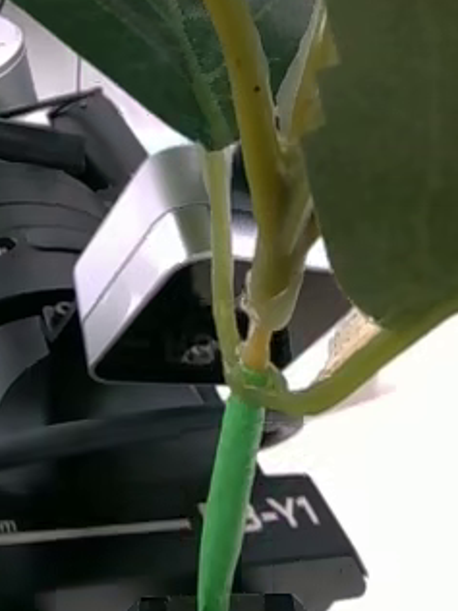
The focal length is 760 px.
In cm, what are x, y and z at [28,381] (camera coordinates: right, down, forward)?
(-4.3, 1.6, 16.3)

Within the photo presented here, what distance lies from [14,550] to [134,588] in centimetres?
2.4

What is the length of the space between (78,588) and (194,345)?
4.7 centimetres

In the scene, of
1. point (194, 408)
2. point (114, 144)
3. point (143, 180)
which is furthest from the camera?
point (114, 144)

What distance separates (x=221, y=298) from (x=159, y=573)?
59mm

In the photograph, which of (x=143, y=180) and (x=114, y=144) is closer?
(x=143, y=180)

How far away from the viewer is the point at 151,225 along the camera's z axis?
0.390 feet

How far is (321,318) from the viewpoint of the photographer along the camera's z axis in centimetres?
13.9

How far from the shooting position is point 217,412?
148 mm

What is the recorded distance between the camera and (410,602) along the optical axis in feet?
1.420

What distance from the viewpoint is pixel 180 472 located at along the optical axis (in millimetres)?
165

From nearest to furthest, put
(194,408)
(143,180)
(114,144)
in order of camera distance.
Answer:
1. (143,180)
2. (194,408)
3. (114,144)

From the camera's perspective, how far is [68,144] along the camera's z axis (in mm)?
246

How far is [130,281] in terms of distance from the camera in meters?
0.122

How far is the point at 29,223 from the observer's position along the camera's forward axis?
0.204 m

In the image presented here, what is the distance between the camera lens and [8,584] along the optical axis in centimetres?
12.9

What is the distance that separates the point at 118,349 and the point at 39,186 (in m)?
0.112

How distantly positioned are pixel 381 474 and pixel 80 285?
403 millimetres

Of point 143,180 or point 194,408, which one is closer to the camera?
point 143,180

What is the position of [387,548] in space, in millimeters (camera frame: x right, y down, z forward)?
(92, 141, 461)

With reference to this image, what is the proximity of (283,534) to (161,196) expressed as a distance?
8.5 centimetres

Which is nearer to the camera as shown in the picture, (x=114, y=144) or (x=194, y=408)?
(x=194, y=408)

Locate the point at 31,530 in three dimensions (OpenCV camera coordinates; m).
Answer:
(-0.035, 0.040, 0.139)
